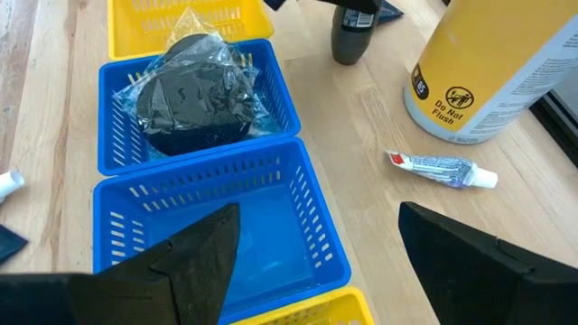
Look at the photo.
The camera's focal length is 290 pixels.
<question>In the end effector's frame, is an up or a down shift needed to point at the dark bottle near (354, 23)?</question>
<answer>The gripper should go up.</answer>
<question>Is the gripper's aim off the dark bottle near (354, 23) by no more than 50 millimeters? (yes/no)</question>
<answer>No.</answer>
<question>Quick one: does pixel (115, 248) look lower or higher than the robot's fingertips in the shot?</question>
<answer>In the shot, pixel (115, 248) appears lower than the robot's fingertips.</answer>
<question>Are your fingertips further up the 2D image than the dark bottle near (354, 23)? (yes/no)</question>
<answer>No.</answer>
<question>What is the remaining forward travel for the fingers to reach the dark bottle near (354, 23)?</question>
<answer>The dark bottle near (354, 23) is 23.6 centimeters ahead.</answer>
